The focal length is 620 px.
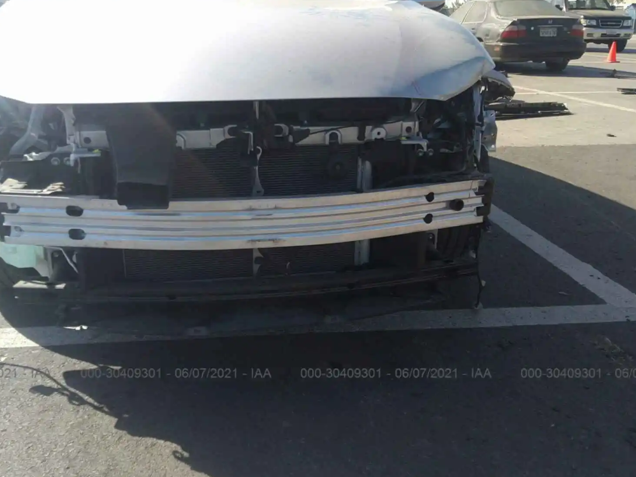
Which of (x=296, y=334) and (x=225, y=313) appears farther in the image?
(x=296, y=334)

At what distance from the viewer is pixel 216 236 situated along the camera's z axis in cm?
214

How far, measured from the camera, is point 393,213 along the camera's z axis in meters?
2.33

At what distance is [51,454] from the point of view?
220 cm

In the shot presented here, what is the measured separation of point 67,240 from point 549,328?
2.30m

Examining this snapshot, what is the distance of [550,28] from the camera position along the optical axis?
12238 mm

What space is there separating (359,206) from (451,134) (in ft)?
2.19

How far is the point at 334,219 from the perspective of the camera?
2250mm

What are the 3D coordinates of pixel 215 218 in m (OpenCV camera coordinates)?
(-0.36, -0.07, 2.14)

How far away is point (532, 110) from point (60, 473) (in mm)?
7930

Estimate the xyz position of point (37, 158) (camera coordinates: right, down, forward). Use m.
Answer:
(-1.04, -0.30, 2.23)

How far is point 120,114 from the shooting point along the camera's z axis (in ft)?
7.01

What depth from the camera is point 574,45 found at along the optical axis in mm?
12477

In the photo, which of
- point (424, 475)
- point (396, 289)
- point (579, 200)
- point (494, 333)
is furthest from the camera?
point (579, 200)

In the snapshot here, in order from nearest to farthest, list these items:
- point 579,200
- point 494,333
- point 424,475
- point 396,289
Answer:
point 424,475, point 396,289, point 494,333, point 579,200

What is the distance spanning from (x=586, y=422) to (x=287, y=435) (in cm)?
116

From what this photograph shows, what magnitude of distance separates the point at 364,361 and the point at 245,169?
1.07m

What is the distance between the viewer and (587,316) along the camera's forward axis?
10.7 ft

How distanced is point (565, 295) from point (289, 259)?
182 centimetres

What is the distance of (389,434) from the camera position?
92.9 inches

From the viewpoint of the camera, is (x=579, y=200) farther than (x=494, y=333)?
Yes

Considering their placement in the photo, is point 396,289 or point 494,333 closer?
point 396,289

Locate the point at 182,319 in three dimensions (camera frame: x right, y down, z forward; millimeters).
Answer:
(-515, 306, 2332)
